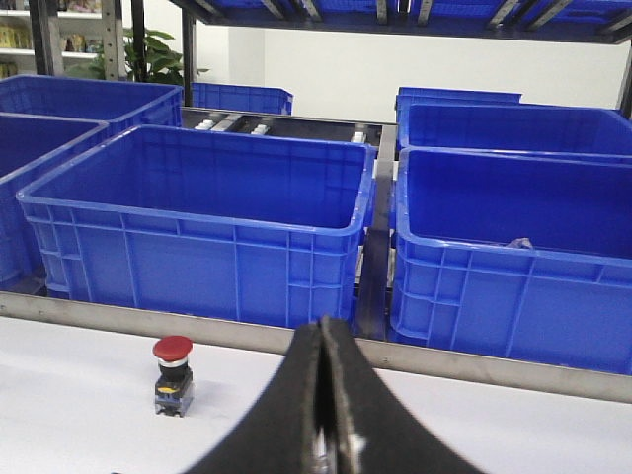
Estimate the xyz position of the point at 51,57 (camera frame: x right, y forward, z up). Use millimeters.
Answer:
(-712, 1338, 458)

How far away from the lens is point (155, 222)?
575 mm

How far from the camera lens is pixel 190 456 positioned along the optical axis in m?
0.46

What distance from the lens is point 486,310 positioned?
554mm

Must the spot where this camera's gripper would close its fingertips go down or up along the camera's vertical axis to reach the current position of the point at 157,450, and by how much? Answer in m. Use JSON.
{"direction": "down", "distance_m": 0.180}

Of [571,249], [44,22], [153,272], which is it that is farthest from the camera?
[44,22]

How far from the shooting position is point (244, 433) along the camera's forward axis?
0.234 ft

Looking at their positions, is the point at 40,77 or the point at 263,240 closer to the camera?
the point at 263,240

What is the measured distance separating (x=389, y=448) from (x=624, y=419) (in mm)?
601

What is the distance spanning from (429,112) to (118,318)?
0.75m

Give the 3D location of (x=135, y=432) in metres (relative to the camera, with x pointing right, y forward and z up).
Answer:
(-0.175, 0.483, -0.203)

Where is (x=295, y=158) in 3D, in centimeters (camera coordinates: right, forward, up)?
(-3.0, 83.0, 11.5)

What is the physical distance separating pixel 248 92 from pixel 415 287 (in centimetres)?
181.0

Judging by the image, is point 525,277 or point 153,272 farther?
point 153,272

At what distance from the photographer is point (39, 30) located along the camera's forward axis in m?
1.31

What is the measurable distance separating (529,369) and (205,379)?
375mm

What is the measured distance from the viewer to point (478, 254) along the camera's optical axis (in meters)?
0.52

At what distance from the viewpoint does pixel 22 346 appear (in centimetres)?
60.9

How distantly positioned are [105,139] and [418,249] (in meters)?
0.59

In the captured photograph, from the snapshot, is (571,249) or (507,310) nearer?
(507,310)

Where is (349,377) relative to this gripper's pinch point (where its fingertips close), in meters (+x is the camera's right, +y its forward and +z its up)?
(0.003, -0.030, 0.005)

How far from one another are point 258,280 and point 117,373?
0.19 m

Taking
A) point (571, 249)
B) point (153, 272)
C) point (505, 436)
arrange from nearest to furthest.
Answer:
1. point (505, 436)
2. point (153, 272)
3. point (571, 249)

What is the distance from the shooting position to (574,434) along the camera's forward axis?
0.51 metres

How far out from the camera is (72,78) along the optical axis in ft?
3.87

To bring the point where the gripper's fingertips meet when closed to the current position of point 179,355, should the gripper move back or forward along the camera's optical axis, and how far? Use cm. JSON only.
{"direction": "forward", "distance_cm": 36.7}

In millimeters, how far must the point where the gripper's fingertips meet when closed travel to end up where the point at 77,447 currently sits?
449
